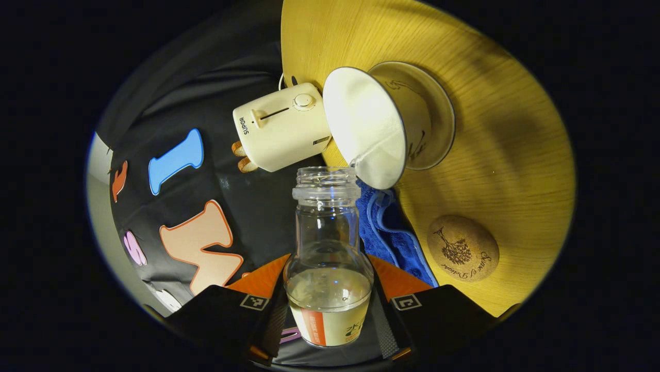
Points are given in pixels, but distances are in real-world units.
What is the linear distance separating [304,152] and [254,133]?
0.14 meters

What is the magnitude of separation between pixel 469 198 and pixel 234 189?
1.675ft

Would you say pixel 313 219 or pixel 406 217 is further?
pixel 406 217

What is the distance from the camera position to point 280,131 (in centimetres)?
24.2

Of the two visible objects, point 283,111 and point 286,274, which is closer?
point 286,274

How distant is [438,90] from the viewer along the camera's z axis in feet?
0.24

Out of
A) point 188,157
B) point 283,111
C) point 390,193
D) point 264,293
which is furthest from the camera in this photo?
point 188,157

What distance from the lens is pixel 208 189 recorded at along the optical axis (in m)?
0.40

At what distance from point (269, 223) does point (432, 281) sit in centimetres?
42.7

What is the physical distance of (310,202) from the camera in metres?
0.09

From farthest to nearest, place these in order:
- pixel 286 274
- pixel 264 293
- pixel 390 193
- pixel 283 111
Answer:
pixel 283 111
pixel 390 193
pixel 286 274
pixel 264 293

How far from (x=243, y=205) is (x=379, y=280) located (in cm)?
44.5

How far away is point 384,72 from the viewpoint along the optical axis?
0.10 meters

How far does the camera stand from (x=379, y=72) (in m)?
0.10

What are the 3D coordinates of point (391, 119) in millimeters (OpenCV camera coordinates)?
(30, -38, 69)

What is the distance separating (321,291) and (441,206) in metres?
0.15

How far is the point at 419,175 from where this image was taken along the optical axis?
0.16m

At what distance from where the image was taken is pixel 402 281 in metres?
0.08

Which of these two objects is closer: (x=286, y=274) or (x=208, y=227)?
(x=286, y=274)

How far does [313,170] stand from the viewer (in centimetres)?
8.8

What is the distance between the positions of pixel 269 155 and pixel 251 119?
78 millimetres

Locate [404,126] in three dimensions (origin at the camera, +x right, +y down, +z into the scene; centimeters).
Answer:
(3.5, -3.2, 6.5)

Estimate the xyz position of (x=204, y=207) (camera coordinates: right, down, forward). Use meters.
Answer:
(-0.368, 0.064, 0.386)
